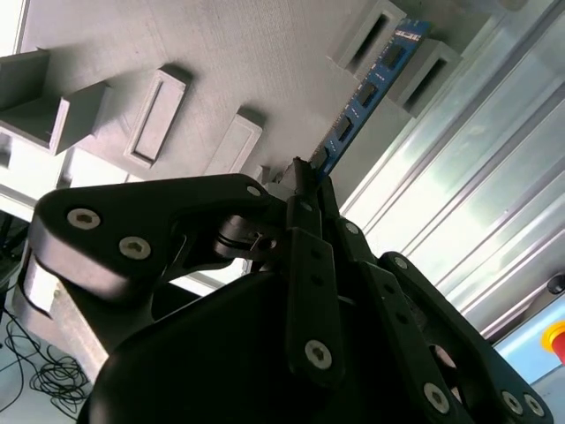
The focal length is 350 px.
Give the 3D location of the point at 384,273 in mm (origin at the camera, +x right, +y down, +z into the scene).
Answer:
(30, 19, 103)

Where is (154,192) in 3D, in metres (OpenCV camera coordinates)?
(-0.033, -0.004, 0.091)

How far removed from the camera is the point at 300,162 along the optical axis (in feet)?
0.533

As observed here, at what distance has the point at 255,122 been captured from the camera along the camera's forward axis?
207 millimetres

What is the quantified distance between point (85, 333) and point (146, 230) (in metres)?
0.024

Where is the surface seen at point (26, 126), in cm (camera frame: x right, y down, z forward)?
(-13.1, -4.2, 17.8)

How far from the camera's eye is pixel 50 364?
1.485 metres

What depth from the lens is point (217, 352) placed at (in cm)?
6.4

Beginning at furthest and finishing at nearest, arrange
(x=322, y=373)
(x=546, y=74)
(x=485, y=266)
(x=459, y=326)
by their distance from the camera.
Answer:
(x=485, y=266) → (x=546, y=74) → (x=459, y=326) → (x=322, y=373)

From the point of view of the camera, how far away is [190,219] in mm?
94

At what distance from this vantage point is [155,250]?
7.5 cm

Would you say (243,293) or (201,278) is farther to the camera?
(201,278)

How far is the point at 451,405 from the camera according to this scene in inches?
2.66

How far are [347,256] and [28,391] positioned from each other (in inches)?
75.67

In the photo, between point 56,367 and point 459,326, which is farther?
point 56,367

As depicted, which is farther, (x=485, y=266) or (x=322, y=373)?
(x=485, y=266)

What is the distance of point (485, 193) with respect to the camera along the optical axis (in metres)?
0.236

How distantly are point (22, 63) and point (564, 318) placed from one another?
0.375 meters

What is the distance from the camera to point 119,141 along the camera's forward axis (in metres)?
0.215

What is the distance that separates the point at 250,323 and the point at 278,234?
0.042 m

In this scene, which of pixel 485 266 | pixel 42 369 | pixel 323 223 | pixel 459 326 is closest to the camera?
pixel 459 326

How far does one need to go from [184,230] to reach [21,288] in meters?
0.039

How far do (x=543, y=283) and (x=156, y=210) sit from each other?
31.1cm
